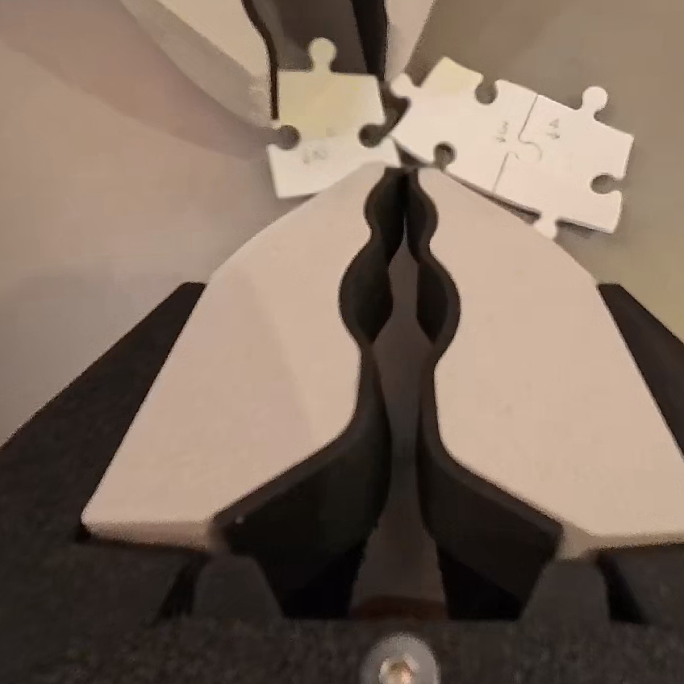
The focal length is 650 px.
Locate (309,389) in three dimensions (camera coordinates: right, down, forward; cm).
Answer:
(-0.3, 0.5, 8.1)

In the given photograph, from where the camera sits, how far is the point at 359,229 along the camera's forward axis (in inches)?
4.08

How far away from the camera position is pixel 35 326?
16.2 centimetres

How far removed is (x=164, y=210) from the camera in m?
0.159

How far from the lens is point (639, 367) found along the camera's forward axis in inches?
3.15

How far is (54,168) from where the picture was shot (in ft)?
0.534

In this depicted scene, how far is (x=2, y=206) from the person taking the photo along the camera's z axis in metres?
0.164

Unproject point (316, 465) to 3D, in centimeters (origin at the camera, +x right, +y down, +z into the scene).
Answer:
(-0.2, 1.2, 7.3)

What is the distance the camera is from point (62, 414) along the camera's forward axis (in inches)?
3.16

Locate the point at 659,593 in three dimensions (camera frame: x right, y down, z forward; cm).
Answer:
(2.9, 2.2, 6.1)

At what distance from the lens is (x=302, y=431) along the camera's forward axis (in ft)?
0.250

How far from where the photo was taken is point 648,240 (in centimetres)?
14.4
